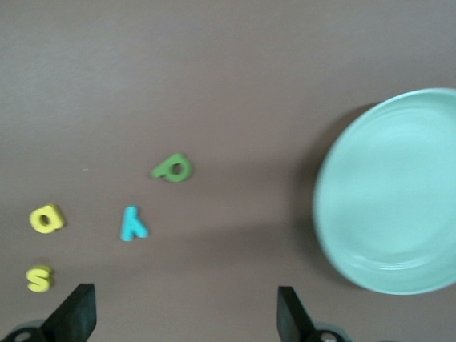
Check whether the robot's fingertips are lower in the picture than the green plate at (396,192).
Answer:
Yes
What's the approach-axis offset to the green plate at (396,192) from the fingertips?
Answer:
0.147 m
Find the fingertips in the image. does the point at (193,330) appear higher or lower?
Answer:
Lower
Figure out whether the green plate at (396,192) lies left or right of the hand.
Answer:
Right
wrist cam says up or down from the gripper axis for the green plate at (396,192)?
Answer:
Up
